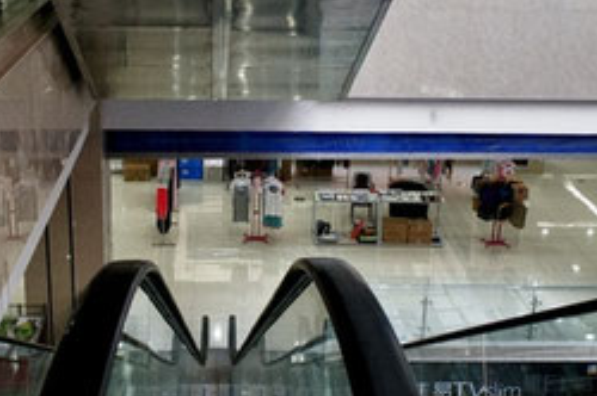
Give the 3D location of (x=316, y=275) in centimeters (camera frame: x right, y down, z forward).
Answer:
(5, 22, 284)

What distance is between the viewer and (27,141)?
704 cm

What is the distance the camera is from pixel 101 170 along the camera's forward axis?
1211 cm

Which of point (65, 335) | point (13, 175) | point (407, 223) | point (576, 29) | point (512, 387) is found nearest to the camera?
point (65, 335)

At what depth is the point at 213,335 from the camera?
12.2 meters

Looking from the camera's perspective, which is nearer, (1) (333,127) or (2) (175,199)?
(1) (333,127)

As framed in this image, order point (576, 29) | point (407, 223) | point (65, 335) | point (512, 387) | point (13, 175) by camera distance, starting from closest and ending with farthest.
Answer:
point (65, 335) < point (512, 387) < point (13, 175) < point (576, 29) < point (407, 223)

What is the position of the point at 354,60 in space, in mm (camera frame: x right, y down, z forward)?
(490, -1215, 8782)

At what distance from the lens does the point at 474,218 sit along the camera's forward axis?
53.3ft

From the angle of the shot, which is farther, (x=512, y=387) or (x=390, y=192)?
(x=390, y=192)

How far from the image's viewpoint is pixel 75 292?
13.0 meters

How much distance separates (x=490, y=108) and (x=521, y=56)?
74cm

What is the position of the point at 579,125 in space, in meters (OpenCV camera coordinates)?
(3.17, -0.84, 11.50)

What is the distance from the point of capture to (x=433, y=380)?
3797 mm

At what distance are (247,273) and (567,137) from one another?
4923mm

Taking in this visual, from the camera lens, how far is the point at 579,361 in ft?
14.6

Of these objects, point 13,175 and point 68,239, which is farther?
point 68,239

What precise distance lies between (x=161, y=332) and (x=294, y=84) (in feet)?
15.0

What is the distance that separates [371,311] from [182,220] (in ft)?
44.9

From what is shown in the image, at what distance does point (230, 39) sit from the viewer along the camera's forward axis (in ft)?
26.1

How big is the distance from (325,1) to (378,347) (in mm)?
5122

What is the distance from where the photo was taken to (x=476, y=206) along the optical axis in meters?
16.1

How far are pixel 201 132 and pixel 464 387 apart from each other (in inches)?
287
